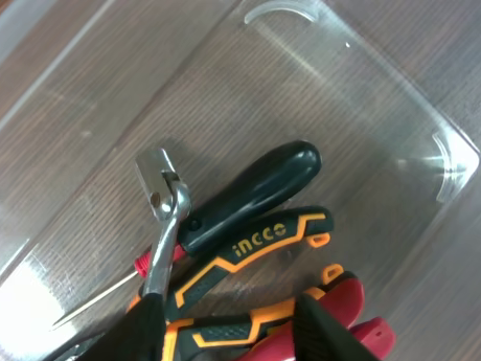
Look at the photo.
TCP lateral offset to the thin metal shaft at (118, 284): left by 2 inches
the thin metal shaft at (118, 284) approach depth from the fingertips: 2 inches
